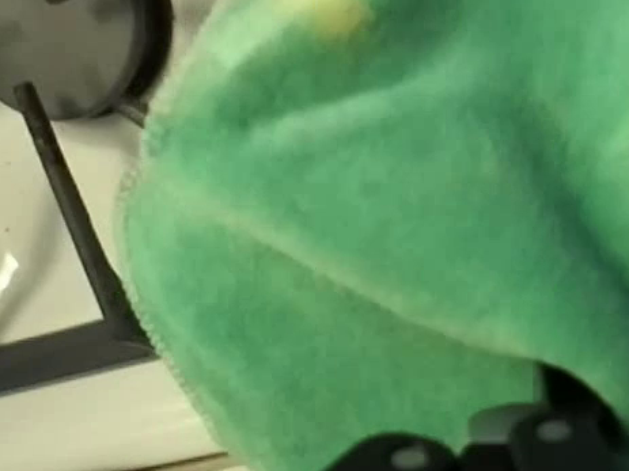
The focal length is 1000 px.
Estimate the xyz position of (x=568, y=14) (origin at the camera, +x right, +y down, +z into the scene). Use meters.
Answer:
(0.038, -0.033, 0.145)

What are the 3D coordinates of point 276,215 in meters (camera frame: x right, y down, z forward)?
(-0.005, -0.003, 0.145)

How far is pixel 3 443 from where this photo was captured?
0.429m

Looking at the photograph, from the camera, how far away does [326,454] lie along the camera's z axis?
16.2cm

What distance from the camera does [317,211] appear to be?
0.143 m

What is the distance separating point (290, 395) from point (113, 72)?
23.1cm

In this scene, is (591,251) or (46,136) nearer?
(591,251)

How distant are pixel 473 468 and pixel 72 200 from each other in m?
0.276

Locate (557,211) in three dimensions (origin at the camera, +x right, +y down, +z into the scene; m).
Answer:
(0.035, -0.004, 0.141)

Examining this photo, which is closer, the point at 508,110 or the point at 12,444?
the point at 508,110

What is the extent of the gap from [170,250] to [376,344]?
34 mm

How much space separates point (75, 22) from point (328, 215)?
249 millimetres

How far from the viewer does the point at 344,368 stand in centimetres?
15.8

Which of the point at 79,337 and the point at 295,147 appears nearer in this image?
the point at 295,147

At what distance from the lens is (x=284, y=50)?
14.2 centimetres

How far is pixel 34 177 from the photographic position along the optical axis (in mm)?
406

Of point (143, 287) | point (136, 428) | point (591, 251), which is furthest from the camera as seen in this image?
point (136, 428)

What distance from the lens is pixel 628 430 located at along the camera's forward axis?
14.0cm

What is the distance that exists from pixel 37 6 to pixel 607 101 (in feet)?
0.893

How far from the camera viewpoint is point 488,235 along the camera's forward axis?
139 millimetres

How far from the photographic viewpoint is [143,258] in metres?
0.160

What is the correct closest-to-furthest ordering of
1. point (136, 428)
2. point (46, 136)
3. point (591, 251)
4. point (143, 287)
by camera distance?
point (591, 251), point (143, 287), point (46, 136), point (136, 428)

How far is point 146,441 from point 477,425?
28.6cm
